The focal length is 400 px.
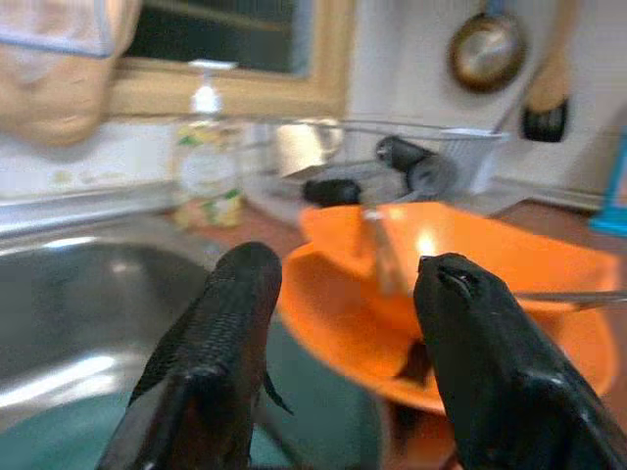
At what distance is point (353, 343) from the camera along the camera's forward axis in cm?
23.4

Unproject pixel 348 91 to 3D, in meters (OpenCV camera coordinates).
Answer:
(0.063, -0.286, 0.789)

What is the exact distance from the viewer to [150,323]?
413mm

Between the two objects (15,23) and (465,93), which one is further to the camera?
(465,93)

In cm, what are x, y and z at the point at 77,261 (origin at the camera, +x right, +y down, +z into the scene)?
(-23.6, 2.7, 39.0)

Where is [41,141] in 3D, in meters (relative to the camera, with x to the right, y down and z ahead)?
(-0.296, -0.101, 0.424)

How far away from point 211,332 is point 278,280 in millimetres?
33

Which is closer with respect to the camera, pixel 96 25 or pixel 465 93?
pixel 96 25

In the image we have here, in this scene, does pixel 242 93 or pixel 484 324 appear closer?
pixel 484 324

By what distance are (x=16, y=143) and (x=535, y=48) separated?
0.795 metres

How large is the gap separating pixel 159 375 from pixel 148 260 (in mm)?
370

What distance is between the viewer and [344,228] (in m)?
0.295

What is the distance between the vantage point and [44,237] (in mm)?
392

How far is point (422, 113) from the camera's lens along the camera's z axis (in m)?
0.863

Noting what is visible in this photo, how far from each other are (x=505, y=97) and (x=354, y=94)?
0.289m

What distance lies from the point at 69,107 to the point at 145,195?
128 mm

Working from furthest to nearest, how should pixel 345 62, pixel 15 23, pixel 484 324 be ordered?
1. pixel 345 62
2. pixel 15 23
3. pixel 484 324

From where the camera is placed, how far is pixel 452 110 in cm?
82.3

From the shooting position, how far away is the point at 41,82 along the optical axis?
15.88 inches

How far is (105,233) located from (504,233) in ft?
1.262

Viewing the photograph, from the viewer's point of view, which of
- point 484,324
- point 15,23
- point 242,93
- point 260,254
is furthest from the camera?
point 242,93

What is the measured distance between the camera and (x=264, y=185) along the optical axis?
1.853 ft

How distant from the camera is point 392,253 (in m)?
0.212
